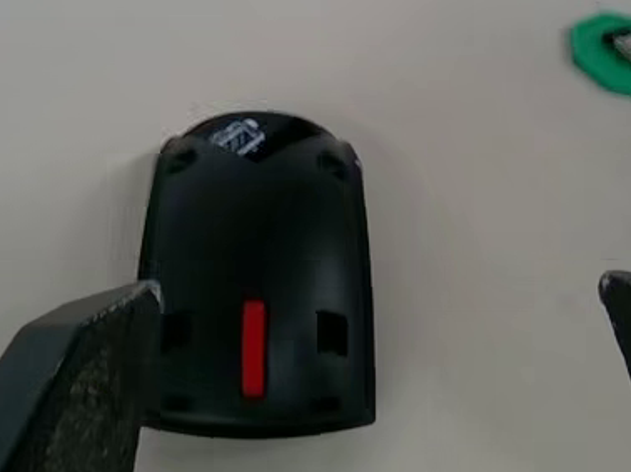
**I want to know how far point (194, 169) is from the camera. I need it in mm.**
~178 millimetres.

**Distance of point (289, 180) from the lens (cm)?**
~18 centimetres.

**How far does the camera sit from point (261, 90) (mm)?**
~229 millimetres.

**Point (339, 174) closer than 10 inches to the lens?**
Yes.

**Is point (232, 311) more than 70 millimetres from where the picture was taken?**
Yes.

